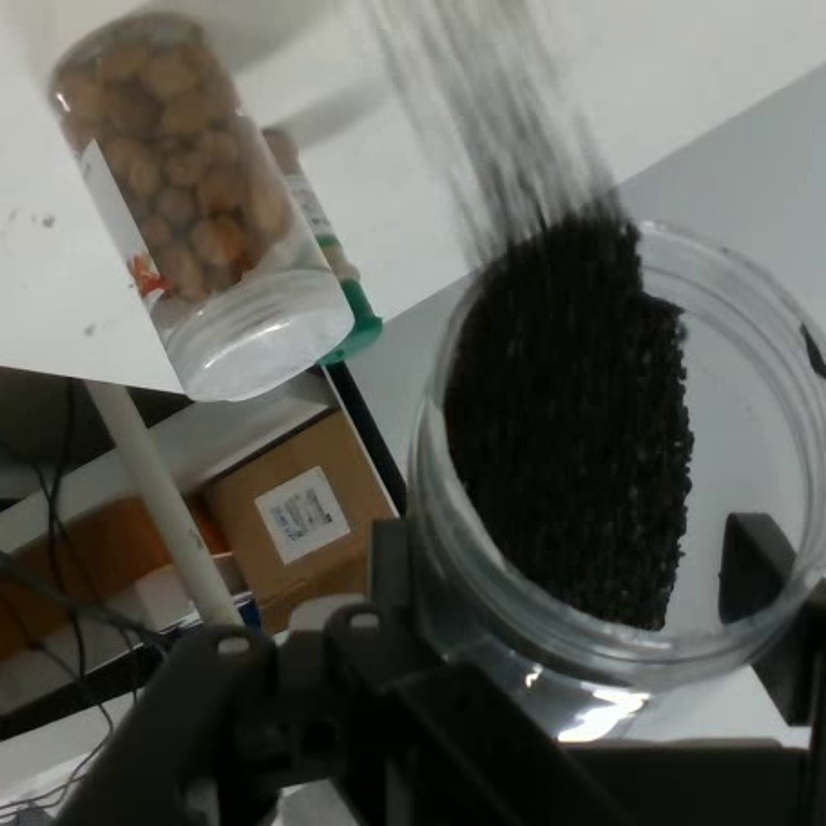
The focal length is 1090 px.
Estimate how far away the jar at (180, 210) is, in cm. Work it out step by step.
True size ≈ 6.0 cm
Endpoints: (116, 241), (274, 166)
Size in pixels = √((274 − 116)² + (241 − 166)²) = 175 px
Depth = focal length × true size / size in pixels = 1090 × 6.0 / 175 = 37.4 cm
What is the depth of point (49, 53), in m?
0.37
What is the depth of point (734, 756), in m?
0.12
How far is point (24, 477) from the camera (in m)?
1.79
